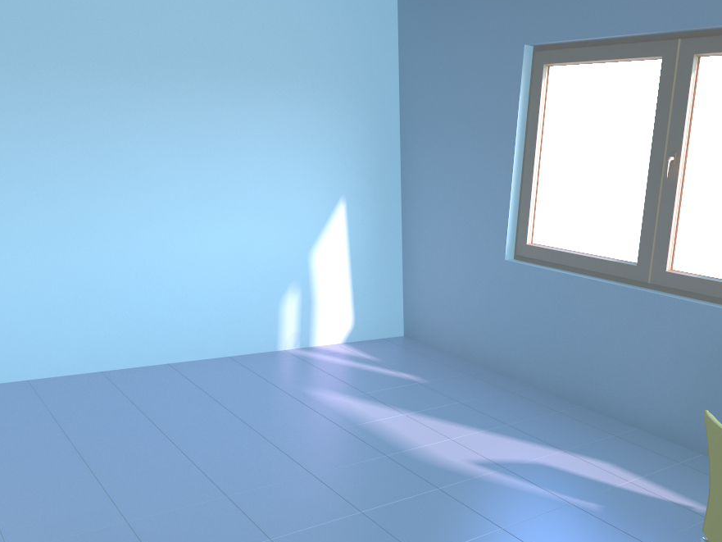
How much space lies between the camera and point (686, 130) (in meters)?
3.51

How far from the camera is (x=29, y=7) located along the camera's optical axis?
3.74 metres

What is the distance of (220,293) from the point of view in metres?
4.46

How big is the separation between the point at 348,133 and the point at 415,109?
19.9 inches

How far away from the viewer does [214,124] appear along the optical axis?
436cm

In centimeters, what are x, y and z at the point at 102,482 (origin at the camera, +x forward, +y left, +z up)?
(286, 102, -83)

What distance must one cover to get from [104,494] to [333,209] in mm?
2586

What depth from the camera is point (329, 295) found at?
16.1 feet

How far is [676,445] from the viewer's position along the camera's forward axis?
3.57 m

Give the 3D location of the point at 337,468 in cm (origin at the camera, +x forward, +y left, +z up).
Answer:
(311, 10, -84)

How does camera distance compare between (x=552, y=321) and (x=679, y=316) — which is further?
(x=552, y=321)

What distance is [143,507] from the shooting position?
2.70 m

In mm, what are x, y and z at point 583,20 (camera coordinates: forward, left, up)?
(3874, -1186, 1335)

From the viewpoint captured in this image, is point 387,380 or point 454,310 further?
point 454,310

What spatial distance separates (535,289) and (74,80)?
2.82 m

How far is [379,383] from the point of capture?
4.23 m

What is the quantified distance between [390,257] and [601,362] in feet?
5.79

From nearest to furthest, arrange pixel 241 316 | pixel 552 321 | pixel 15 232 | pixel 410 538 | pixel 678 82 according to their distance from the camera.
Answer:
pixel 410 538 < pixel 678 82 < pixel 15 232 < pixel 552 321 < pixel 241 316

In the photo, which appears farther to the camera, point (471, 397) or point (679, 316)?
point (471, 397)

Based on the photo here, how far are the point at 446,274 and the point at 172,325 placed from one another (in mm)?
1809

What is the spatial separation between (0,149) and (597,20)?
10.4ft

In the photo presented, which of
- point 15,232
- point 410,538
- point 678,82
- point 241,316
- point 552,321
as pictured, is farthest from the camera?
point 241,316

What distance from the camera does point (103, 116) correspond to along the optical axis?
13.1ft
